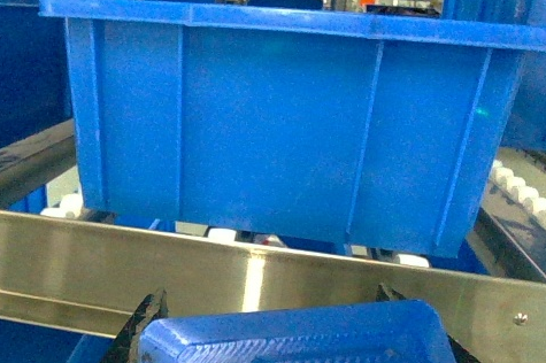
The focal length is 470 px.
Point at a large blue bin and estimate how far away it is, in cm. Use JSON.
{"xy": [247, 125], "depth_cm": 33.9}
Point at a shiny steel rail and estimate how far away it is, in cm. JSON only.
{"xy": [76, 276], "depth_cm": 34.3}
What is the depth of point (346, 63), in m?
0.309
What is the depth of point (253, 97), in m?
0.330
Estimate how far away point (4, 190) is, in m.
0.441
